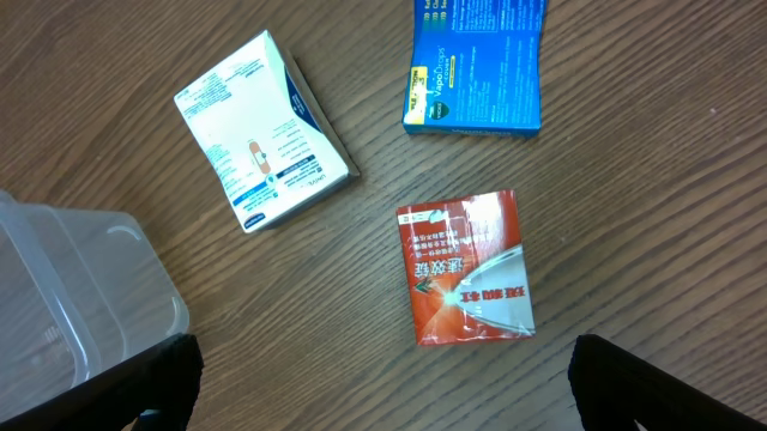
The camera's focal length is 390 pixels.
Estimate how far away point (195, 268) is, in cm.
30.1
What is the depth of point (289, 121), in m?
0.25
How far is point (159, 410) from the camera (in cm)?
8.3
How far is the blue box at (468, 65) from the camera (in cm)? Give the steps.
Actual size ~ 7.3 cm
Endpoints: (411, 64), (537, 68)
Size in the image = sqrt((537 - 411)**2 + (68 - 64)**2) = 126 px
Depth = focal length * actual size / size in the image = 390 * 7.3 / 126 = 22.6 cm
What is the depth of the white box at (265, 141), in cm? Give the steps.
Actual size ~ 11.0 cm
Endpoints: (220, 63), (303, 204)
Size in the image = sqrt((303 - 220)**2 + (204 - 63)**2) = 164 px
Depth = focal length * actual size / size in the image = 390 * 11.0 / 164 = 26.2 cm
